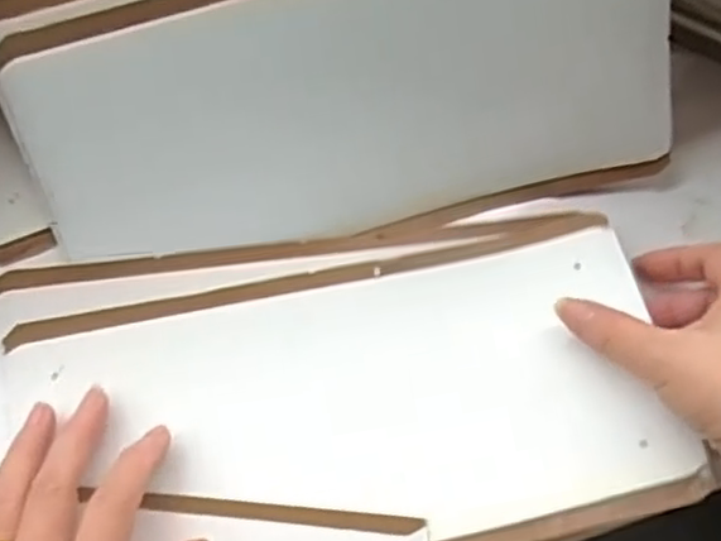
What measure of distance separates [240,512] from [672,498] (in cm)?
17.8

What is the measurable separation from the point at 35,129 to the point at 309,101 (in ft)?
0.402

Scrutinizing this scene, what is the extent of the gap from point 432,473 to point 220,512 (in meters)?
0.093

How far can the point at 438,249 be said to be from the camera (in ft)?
1.365

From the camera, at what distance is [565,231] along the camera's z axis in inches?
16.31

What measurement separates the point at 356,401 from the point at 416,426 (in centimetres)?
2.8

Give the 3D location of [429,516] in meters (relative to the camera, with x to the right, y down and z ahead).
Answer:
(0.030, 0.106, 0.369)

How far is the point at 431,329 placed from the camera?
0.390 metres

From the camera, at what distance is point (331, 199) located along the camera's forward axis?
1.351 feet

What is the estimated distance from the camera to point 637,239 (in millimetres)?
427

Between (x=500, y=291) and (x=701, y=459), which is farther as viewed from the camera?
(x=500, y=291)

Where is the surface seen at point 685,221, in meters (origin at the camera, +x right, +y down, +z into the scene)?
(0.164, -0.025, 0.430)

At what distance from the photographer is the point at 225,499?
14.37 inches

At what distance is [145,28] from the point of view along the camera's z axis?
0.364 metres

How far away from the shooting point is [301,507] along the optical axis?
36.9 centimetres

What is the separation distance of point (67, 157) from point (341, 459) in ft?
0.596

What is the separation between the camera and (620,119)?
402mm

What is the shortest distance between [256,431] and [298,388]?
26 mm

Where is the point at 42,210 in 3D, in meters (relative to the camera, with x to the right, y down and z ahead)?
(-0.145, -0.027, 0.382)

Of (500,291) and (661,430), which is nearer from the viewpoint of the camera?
(661,430)

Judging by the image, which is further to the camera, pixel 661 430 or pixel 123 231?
pixel 123 231
